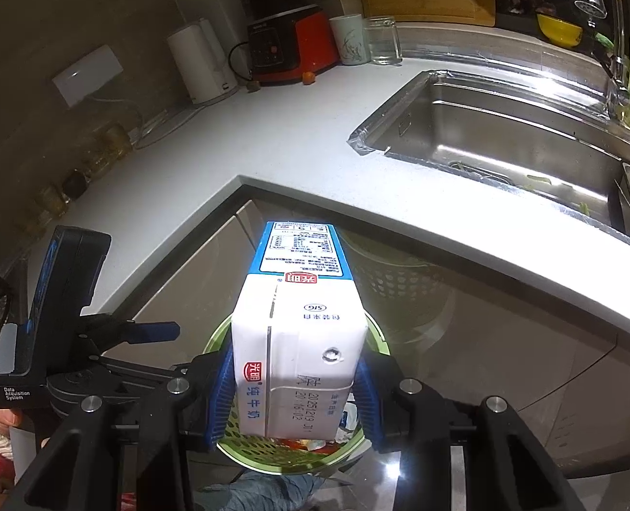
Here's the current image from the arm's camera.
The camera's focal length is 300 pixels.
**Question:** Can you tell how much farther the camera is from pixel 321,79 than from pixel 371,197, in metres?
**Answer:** approximately 0.325 metres

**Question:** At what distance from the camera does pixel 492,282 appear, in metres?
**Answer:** approximately 0.249 metres

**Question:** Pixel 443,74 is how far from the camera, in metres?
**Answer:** approximately 0.525 metres

